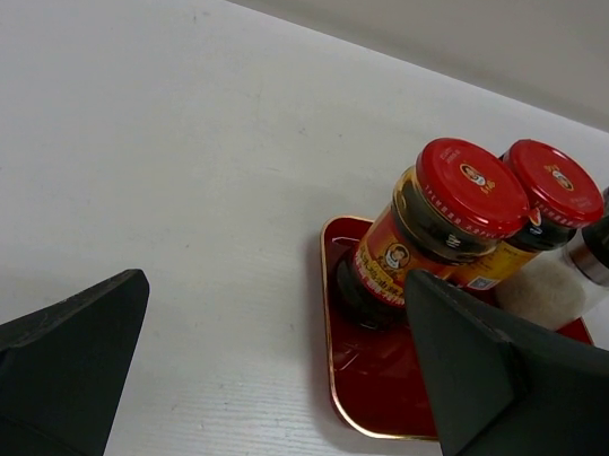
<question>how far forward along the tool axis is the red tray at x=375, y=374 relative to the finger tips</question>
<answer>0.031 metres</answer>
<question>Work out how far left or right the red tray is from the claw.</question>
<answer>right by 0.064 metres</answer>
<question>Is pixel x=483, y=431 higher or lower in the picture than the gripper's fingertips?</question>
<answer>lower</answer>
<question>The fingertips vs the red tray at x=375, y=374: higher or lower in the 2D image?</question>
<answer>higher</answer>
